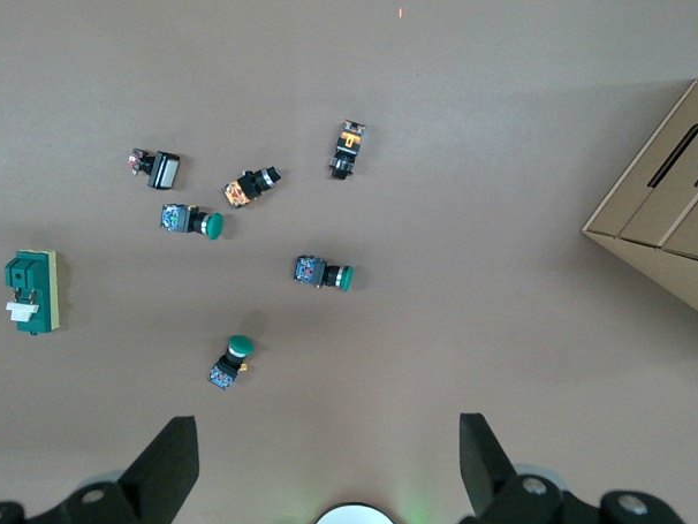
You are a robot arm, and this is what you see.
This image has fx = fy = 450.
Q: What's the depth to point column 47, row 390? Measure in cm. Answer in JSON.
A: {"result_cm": 71.7}
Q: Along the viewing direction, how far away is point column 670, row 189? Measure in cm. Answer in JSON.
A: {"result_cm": 48.6}
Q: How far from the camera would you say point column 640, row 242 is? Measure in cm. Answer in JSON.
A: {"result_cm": 48.3}
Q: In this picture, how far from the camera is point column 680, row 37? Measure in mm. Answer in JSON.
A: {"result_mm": 563}
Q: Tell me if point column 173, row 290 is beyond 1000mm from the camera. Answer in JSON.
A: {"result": false}
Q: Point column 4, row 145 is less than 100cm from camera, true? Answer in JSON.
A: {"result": true}
